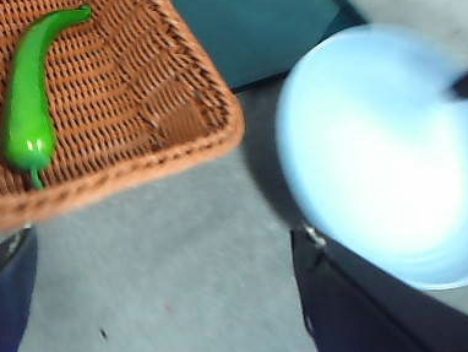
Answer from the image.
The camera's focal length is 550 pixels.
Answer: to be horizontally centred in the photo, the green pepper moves right.
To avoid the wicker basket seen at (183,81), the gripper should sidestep left.
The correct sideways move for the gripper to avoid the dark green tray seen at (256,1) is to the left.
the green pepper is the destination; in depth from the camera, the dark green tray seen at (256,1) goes closer
